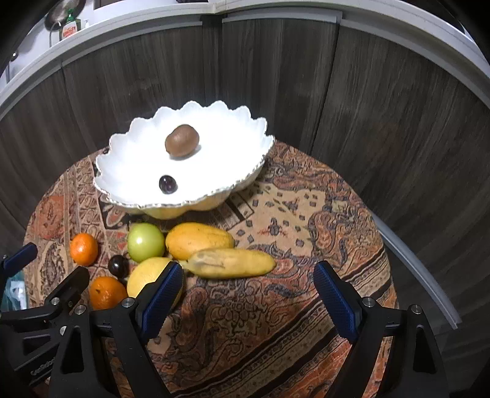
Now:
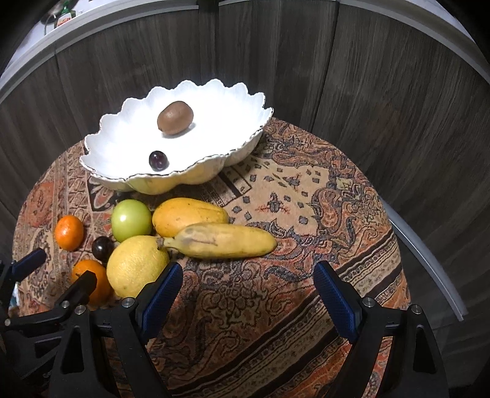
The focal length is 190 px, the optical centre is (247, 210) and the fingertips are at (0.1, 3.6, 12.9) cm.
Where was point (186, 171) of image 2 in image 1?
[197, 202]
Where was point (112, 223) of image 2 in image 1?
[128, 245]
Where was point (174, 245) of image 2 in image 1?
[188, 267]
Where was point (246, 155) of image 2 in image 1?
[250, 183]
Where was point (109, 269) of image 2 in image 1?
[129, 287]
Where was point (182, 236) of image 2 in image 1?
[195, 260]
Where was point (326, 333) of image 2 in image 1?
[318, 341]
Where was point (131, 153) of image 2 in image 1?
[142, 174]
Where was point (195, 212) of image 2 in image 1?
[205, 237]
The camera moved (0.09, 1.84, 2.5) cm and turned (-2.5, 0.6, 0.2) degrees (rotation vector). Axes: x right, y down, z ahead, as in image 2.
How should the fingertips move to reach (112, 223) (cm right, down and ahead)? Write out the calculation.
Match in image 1: (128, 245)
Lens distortion: too large to triangulate
Depth by eye ≈ 15.4 cm
Right of the camera ≈ -13.4 cm
Down from the camera ≈ 1.3 cm
Offset = (right, down, depth) - fingertips = (-13.4, 1.3, 15.4) - (0.1, 3.6, 12.9) = (-13.5, -2.3, 2.5) cm
Between the fingers? no
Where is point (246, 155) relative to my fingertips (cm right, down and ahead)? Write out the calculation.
Match in image 1: (250, 183)
Lens distortion: too large to triangulate
Depth by eye ≈ 20.6 cm
Right of the camera ≈ 0.0 cm
Down from the camera ≈ -6.1 cm
Offset = (right, down, depth) - fingertips = (0.0, -6.1, 20.6) - (0.1, 3.6, 12.9) = (-0.1, -9.7, 7.7) cm
Between the fingers? no
